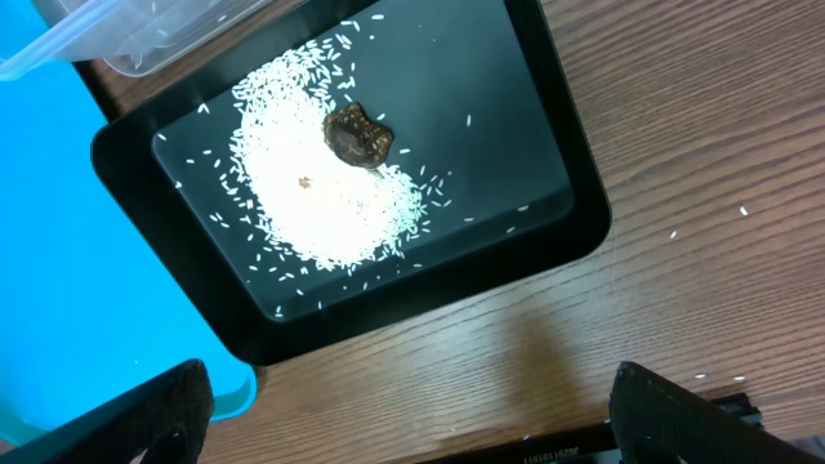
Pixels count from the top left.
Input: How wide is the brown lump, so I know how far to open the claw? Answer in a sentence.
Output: I'd estimate 2.9 cm.
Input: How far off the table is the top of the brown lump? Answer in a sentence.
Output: It reaches 2.7 cm.
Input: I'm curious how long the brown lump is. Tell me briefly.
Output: 4.4 cm end to end.
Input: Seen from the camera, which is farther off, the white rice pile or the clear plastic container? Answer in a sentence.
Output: The white rice pile is further away.
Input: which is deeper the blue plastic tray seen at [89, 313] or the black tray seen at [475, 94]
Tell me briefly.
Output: The blue plastic tray.
